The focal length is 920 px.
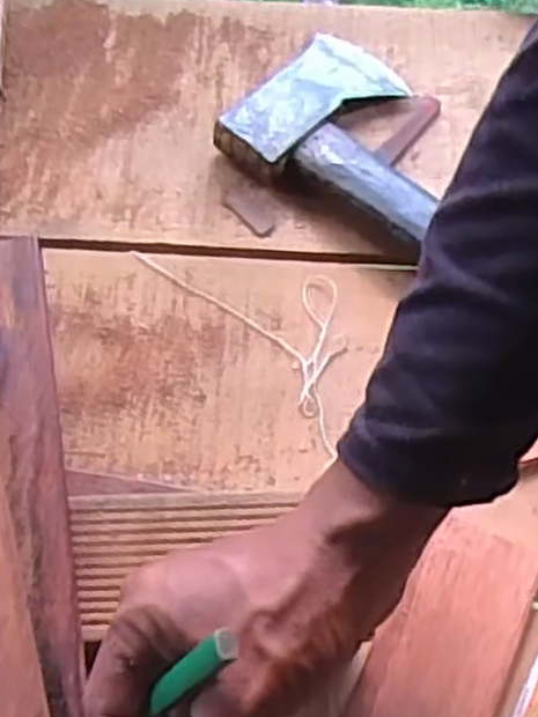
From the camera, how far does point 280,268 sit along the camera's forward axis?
0.540 meters

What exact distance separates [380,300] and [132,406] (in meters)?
0.158

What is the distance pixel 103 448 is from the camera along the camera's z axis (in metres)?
0.490

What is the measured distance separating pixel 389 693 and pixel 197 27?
0.431 m

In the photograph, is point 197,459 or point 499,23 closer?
point 197,459

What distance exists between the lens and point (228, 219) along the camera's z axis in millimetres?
551

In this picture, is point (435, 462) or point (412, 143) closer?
point (435, 462)

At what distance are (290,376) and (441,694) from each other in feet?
0.599

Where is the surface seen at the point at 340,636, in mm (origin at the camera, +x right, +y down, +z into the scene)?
(24, 95, 310)

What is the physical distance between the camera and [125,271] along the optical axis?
53.5 centimetres

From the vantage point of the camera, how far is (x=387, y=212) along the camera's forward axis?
0.529m

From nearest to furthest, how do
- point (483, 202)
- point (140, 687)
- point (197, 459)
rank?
point (483, 202), point (140, 687), point (197, 459)

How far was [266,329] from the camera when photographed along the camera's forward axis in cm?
52.3

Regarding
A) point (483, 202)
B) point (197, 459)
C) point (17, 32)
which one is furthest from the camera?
point (17, 32)

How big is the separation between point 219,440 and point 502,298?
0.244 meters

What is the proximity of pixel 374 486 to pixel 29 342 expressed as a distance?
8.16 inches

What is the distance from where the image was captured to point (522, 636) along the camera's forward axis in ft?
1.465

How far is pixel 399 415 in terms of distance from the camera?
0.298 m

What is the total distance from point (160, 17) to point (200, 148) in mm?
107

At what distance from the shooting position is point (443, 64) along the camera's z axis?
603 millimetres

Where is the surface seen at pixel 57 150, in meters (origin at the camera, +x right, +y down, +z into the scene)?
(-0.131, -0.128, 0.568)

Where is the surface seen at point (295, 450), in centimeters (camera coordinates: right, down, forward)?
(1.4, 5.0, 49.2)

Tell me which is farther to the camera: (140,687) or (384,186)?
(384,186)
